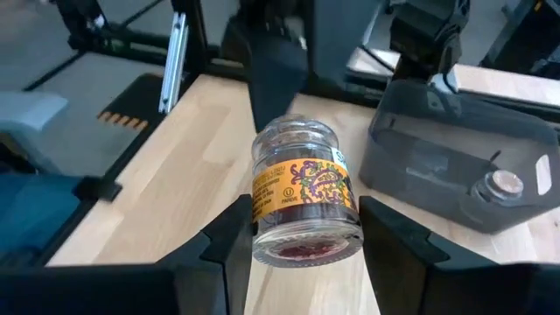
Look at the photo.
Quick check: how far is the small round jar at (301, 197) from point (166, 101)? Roughly is fine. Write numbers in words. Forty-three centimetres
Point (446, 99) or the small round jar at (301, 197): which one is farther away from the camera? Point (446, 99)
How far is point (494, 45) away from point (188, 201)? Roughly is fine. Write numbers in words. Two hundred forty-four centimetres
Depth of point (166, 101) from the viewer? Roughly is fine. Write numbers in words. Forty-six centimetres
Say the depth of point (355, 119). Roughly is fine. Write numbers in words. Forty-five centimetres
Point (188, 201) — depth? Roughly is fine. Write numbers in words. Thirty-five centimetres
